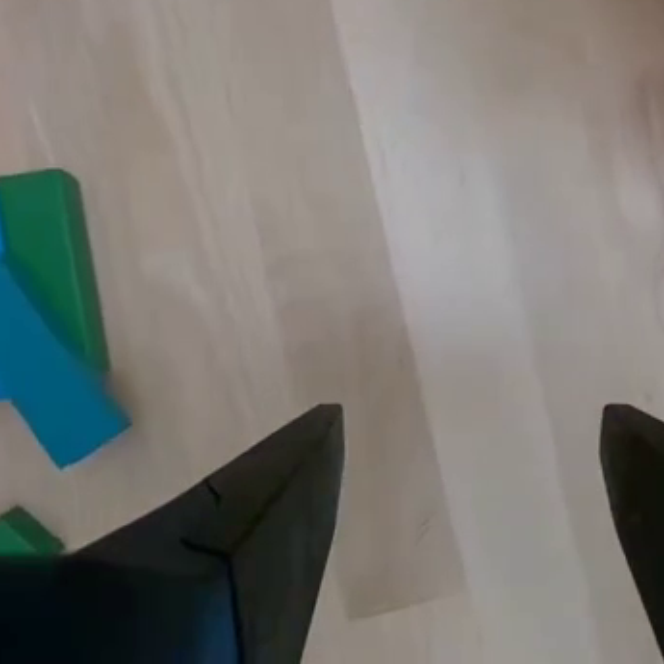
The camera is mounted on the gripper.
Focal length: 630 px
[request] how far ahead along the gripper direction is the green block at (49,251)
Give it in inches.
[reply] 4.6 in or so.
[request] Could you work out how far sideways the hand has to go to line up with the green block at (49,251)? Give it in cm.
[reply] 14.0 cm to the left, approximately.
